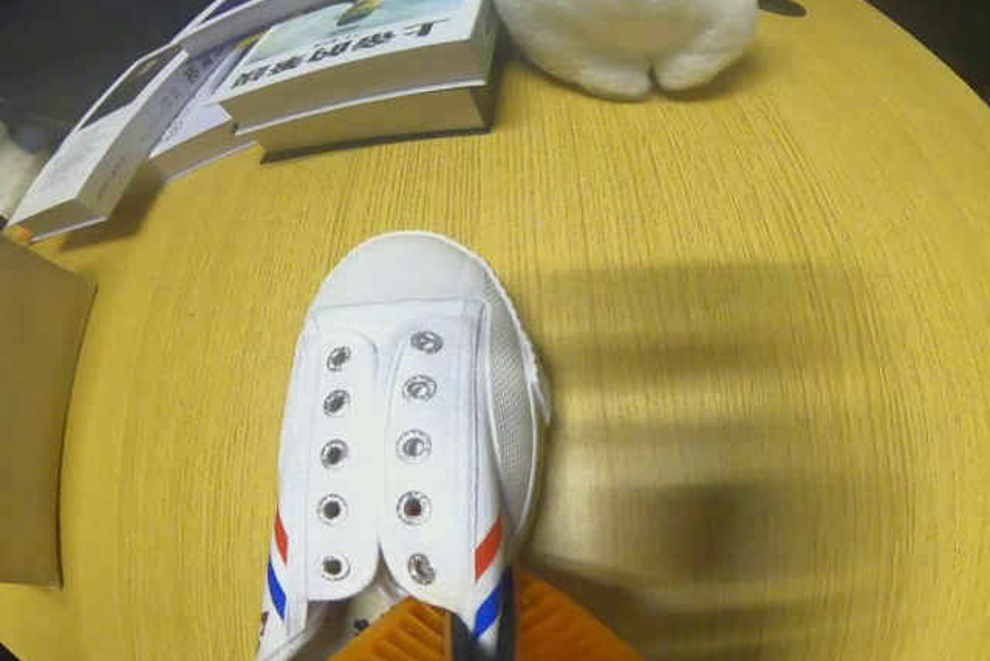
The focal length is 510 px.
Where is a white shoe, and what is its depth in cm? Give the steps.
Pixel: (418, 407)
Endpoints: (279, 451), (537, 486)
Apparent size = √((537 − 279)² + (486 − 451)²) = 260 px
Physical size ≈ 7.7 cm
Depth = focal length × physical size / apparent size = 510 × 7.7 / 260 = 15.1 cm
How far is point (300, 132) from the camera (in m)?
0.27
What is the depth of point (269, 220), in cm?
28.0
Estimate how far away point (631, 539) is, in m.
0.17
